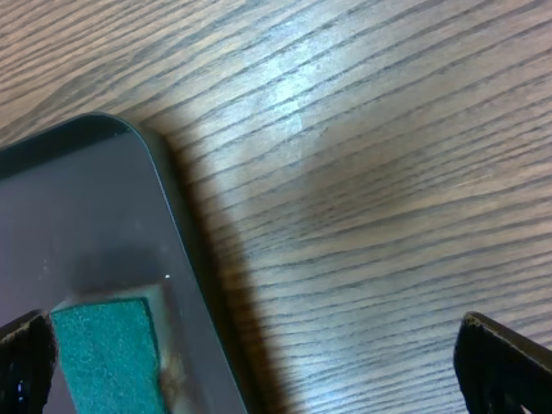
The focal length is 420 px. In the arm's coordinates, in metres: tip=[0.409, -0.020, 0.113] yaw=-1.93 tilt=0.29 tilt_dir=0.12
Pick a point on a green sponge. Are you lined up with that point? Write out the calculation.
Green sponge: pixel (104, 331)
Where the gripper would land: (287, 211)
Gap right in the image: about -0.087 m
Gap up in the image: about -0.058 m
Image right, in the arm's axes = (cos(yaw), sin(yaw)) = (cos(-1.93), sin(-1.93)) = (-0.352, -0.936)
Image up, in the arm's axes = (-sin(yaw), cos(yaw)) = (0.936, -0.352)
Move = gap right * image right + gap up * image up = -0.087 * (-0.352, -0.936) + (-0.058) * (0.936, -0.352) = (-0.024, 0.102) m
New position = tip + move = (0.409, -0.020) + (-0.024, 0.102) = (0.385, 0.082) m
Distance to move = sqrt((-0.024)^2 + 0.102^2) = 0.105 m
Lined up (within 0.02 m)? 0.105 >= 0.02, so no
